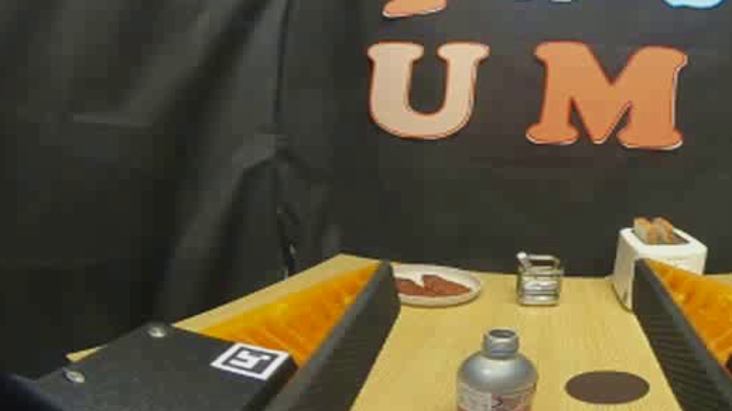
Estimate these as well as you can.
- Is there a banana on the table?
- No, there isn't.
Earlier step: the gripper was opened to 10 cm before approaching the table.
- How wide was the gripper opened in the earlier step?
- The gripper was opened to 10 cm.
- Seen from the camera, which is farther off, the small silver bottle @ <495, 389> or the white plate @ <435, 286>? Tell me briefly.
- The white plate is further.
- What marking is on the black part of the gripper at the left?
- It has a square black-and-white marker on it.
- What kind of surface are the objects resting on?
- A light wooden tabletop
